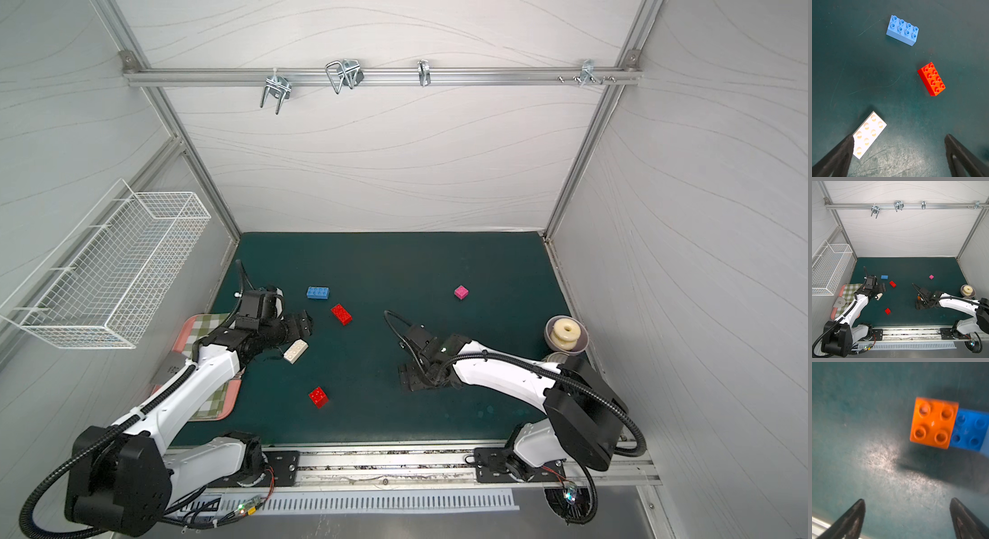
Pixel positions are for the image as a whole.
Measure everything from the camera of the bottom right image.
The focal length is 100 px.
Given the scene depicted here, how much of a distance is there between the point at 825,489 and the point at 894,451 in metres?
0.145

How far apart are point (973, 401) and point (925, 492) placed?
11.5cm

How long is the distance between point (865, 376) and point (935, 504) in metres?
0.180

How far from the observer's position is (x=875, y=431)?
0.134m

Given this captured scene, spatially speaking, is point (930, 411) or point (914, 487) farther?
point (914, 487)

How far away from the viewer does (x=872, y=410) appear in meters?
0.128

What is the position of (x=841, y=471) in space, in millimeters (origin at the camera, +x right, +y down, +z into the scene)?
(-94, 31, 162)

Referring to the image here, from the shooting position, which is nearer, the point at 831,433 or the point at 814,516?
the point at 831,433

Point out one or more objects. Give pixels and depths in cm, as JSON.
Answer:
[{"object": "orange brick", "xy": [933, 423], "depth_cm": 7.6}, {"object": "dark blue brick", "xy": [970, 429], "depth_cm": 8.5}]

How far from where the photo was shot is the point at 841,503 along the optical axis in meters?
0.178

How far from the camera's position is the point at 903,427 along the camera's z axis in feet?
0.406

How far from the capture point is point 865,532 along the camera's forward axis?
0.180 metres

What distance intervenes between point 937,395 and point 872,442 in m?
0.097

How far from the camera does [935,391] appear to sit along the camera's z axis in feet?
0.351

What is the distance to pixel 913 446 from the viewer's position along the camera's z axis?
126 mm

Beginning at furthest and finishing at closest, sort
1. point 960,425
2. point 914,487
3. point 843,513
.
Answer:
1. point 843,513
2. point 914,487
3. point 960,425

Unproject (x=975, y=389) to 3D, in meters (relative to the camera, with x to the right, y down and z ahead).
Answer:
(0.076, -0.058, 0.097)

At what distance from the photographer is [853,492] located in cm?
16.6
